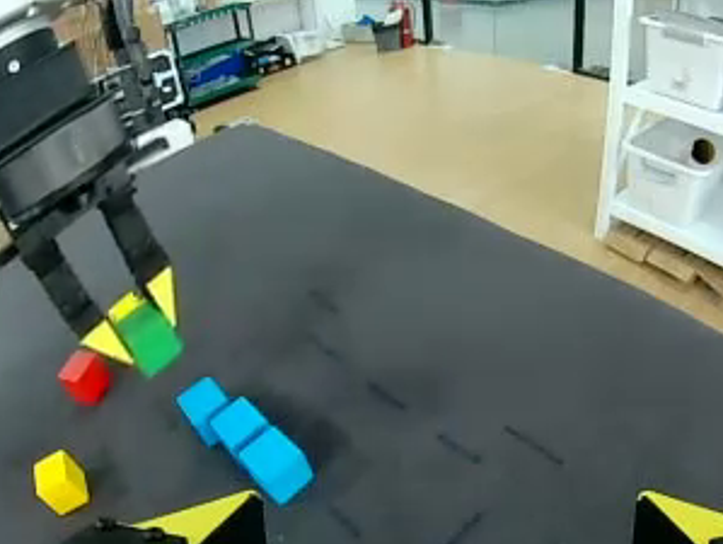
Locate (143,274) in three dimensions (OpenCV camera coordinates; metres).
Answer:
(-0.133, -0.001, 0.291)

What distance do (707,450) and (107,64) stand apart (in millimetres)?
3396

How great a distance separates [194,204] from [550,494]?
21.75 inches

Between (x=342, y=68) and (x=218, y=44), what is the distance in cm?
96.4

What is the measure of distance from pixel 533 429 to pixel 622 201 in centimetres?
144.2

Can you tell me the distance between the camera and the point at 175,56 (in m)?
3.06

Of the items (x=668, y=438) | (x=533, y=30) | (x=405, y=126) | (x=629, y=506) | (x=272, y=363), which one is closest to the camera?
(x=629, y=506)

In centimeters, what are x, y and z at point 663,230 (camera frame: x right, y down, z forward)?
(91.6, -14.6, 137.5)

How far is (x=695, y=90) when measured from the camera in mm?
1116

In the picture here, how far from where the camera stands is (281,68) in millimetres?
3886

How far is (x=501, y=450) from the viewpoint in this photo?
29.4 cm

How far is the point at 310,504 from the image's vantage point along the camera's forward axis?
29.0 centimetres

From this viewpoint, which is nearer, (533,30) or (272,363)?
(272,363)

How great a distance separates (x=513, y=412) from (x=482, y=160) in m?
2.00

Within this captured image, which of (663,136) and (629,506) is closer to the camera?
(629,506)

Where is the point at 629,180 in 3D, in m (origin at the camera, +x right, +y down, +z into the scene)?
(0.829, -0.310, 1.440)

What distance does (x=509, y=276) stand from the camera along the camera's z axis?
1.394 feet

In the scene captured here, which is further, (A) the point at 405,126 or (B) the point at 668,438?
(A) the point at 405,126

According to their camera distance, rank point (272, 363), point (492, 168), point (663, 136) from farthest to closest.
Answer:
point (492, 168)
point (663, 136)
point (272, 363)

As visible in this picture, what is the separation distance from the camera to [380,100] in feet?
9.75

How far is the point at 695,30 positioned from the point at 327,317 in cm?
126.0

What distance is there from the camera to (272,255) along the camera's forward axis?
517 millimetres

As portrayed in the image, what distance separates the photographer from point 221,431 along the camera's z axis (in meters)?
0.31
